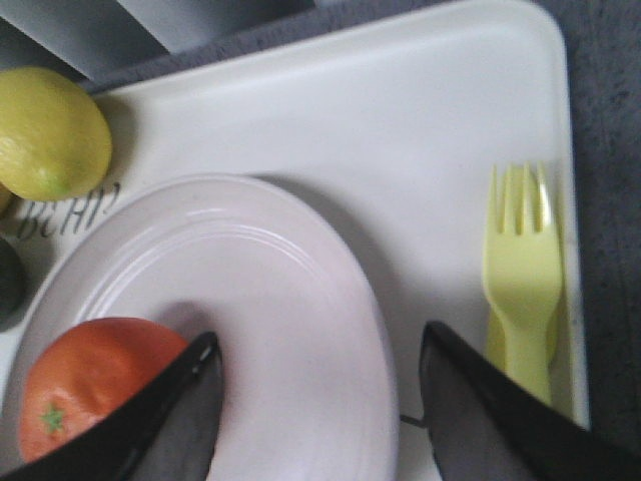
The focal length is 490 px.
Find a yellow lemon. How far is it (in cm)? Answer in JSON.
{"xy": [54, 129], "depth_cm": 24.5}
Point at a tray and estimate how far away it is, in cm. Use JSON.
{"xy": [384, 120], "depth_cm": 21.4}
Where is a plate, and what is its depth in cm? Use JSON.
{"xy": [223, 255], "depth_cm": 23.0}
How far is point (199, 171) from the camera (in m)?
0.253
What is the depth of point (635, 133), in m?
0.172
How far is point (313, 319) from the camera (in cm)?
20.0
